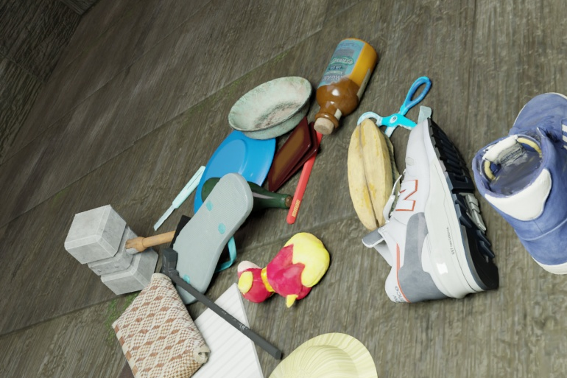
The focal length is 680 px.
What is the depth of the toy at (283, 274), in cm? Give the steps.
Opposite edges: (242, 296), (328, 251)
Actual size parallel to the image plane ≈ 13.0 cm
Apparent size = √((328 - 242)² + (296 - 251)²) = 97 px
Depth = focal length × actual size / apparent size = 680 × 13.0 / 97 = 91.1 cm
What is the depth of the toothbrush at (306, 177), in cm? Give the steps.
Opposite edges: (318, 132), (289, 224)
Actual size parallel to the image plane ≈ 15.0 cm
Apparent size = √((318 - 289)² + (224 - 132)²) = 96 px
Depth = focal length × actual size / apparent size = 680 × 15.0 / 96 = 106.2 cm
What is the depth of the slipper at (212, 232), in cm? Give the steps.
Opposite edges: (241, 175), (183, 278)
Actual size parallel to the image plane ≈ 18.4 cm
Apparent size = √((241 - 183)² + (278 - 175)²) = 118 px
Depth = focal length × actual size / apparent size = 680 × 18.4 / 118 = 106.0 cm
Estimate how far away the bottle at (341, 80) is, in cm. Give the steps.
Opposite edges: (363, 40), (320, 133)
Actual size parallel to the image plane ≈ 16.0 cm
Apparent size = √((363 - 320)² + (133 - 40)²) = 102 px
Depth = focal length × actual size / apparent size = 680 × 16.0 / 102 = 106.7 cm
